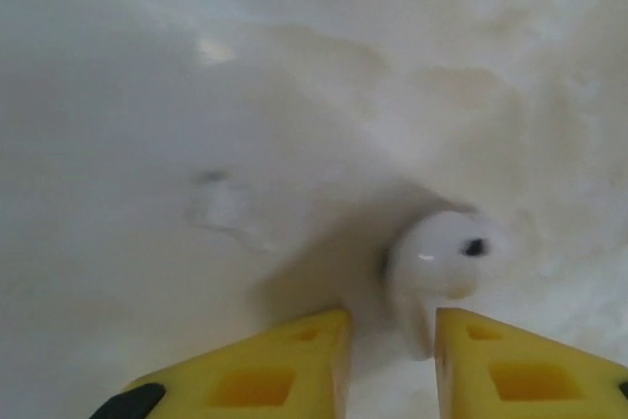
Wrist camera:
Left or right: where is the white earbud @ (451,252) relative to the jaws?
right

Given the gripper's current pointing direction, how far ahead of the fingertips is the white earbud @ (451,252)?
0.5 centimetres

